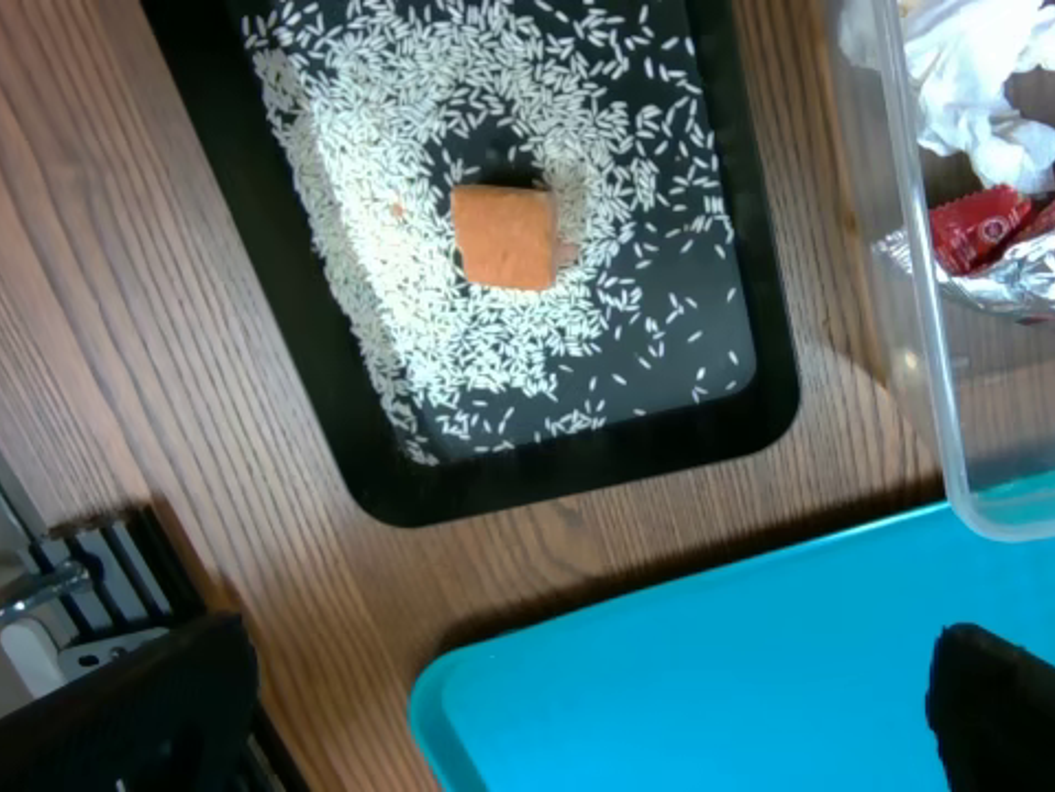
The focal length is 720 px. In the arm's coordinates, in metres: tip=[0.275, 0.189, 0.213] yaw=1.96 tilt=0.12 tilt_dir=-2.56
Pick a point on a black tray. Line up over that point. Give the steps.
Black tray: at (407, 493)
Spot straight below the gripper: (604, 306)
Gap right in the image ≈ -0.085 m
Gap up in the image ≈ -0.082 m
Image right, in the arm's axes = (cos(yaw), sin(yaw)) = (cos(1.96), sin(1.96)) = (-0.379, 0.925)
Image up, in the arm's axes = (-sin(yaw), cos(yaw)) = (-0.925, -0.379)
Move = gap right * image right + gap up * image up = -0.085 * (-0.379, 0.925) + (-0.082) * (-0.925, -0.379) = (0.108, -0.048) m
Target = tip + move = (0.275, 0.189) + (0.108, -0.048) = (0.383, 0.141) m
Length of the move = sqrt(0.108^2 + (-0.048)^2) = 0.118 m
Lined up already (within 0.02 m)? 0.118 >= 0.02, so no
